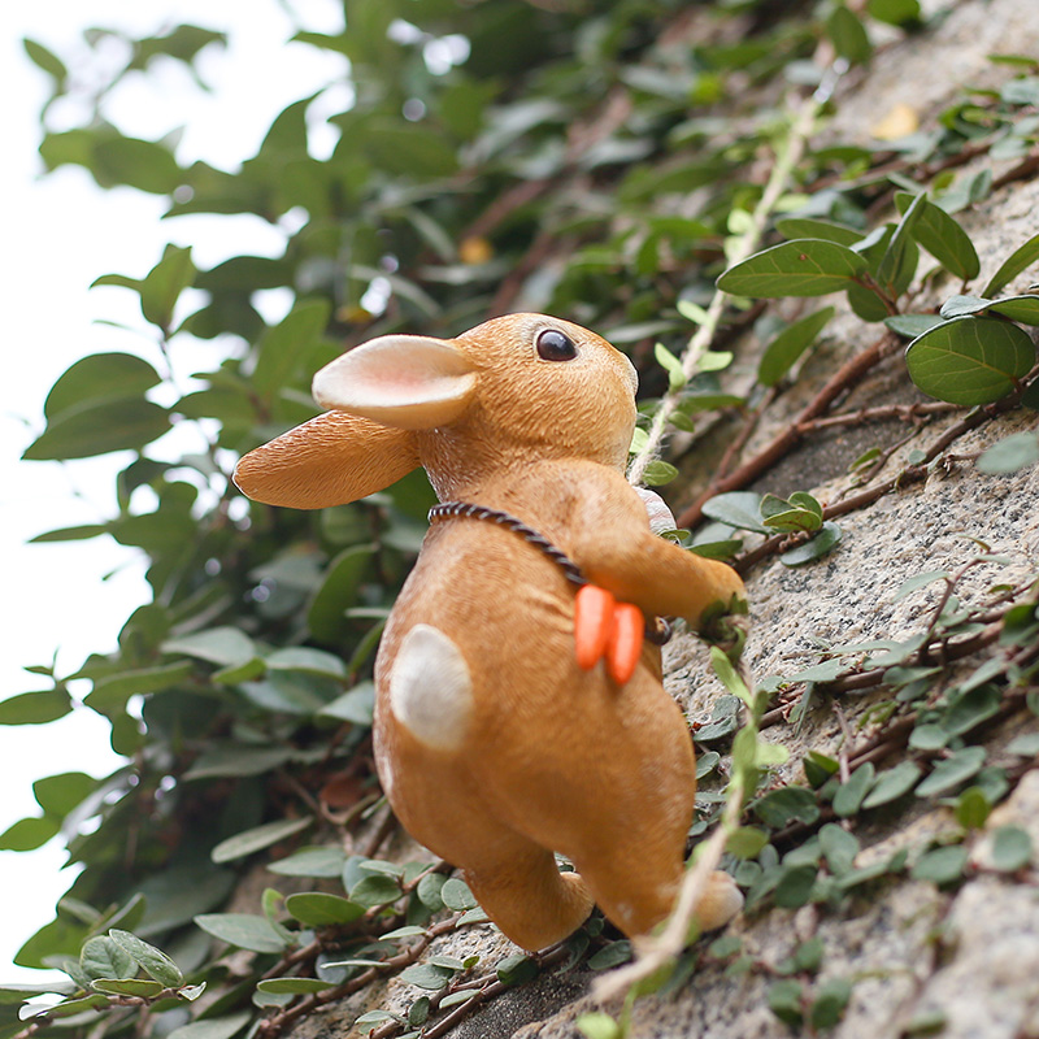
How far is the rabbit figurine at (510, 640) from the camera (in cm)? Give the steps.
Opposite edges: (366, 341), (649, 932)
Actual size ≈ 14.2 cm
Apparent size = √((649 − 366)² + (932 − 341)²) = 655 px
Focal length ≈ 2780 px
Distance from the camera = focal length × actual size ÷ apparent size = 2780 × 14.2 ÷ 655 = 60.3 cm
